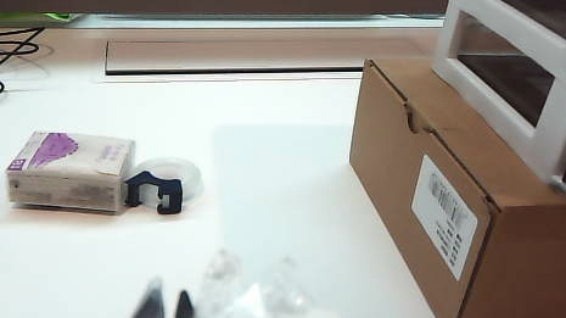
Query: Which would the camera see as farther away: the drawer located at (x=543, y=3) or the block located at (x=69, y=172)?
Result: The block.
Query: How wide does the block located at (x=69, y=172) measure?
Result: 8.1cm.
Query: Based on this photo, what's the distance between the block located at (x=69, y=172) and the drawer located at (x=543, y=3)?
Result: 31.0cm.
